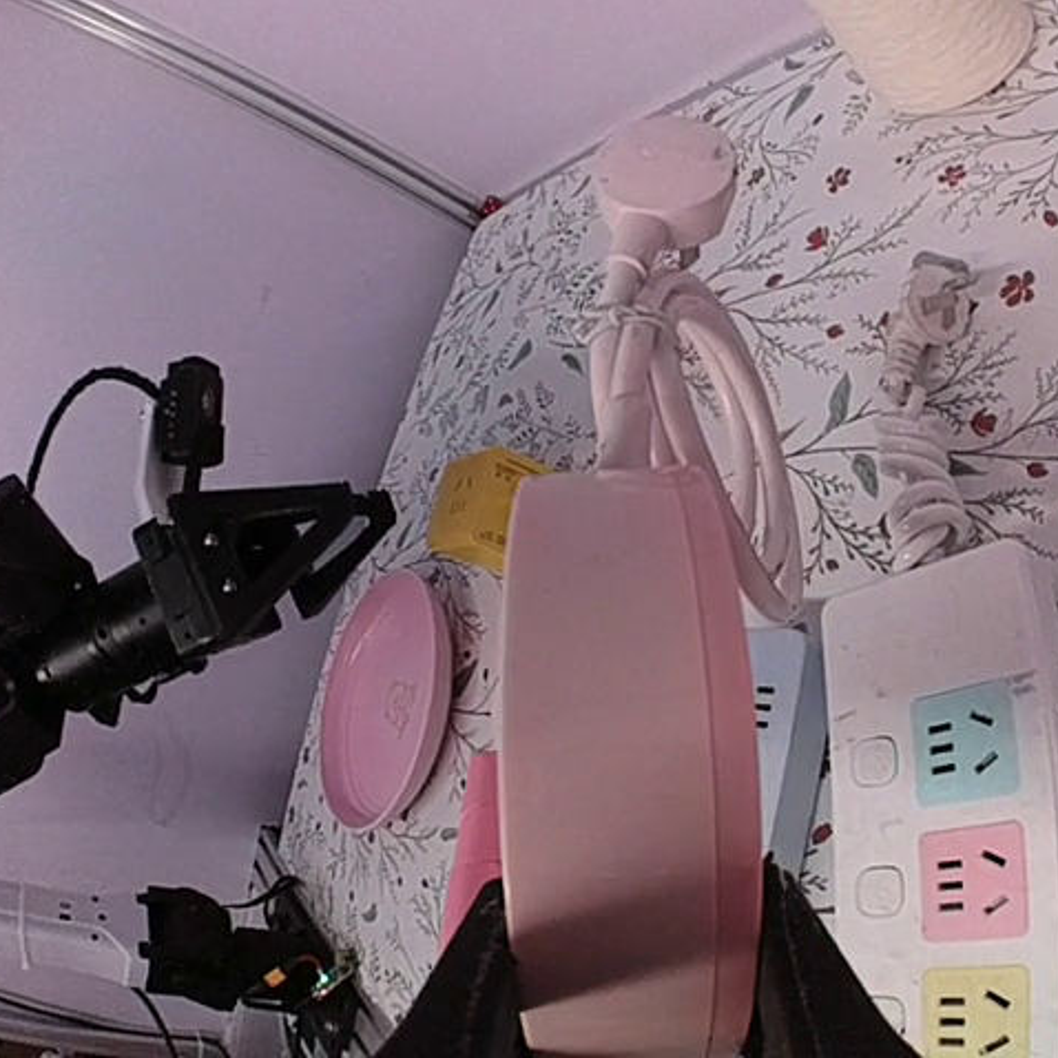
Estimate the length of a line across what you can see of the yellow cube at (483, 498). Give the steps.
Physical span: about 6.9 cm
Endpoints: (456, 557), (507, 449)
Span in the image = sqrt((507 - 456)^2 + (557 - 449)^2) = 119 px
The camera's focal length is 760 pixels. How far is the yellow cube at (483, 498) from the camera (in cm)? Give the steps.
Distance from the camera = focal length * physical span / span in the image = 760 * 6.9 / 119 = 44.1 cm
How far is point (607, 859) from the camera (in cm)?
7.3
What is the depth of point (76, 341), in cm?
57.4
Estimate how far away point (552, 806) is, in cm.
7.4
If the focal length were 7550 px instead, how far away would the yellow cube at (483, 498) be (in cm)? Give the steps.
Distance from the camera = focal length * physical span / span in the image = 7550 * 6.9 / 119 = 437.8 cm
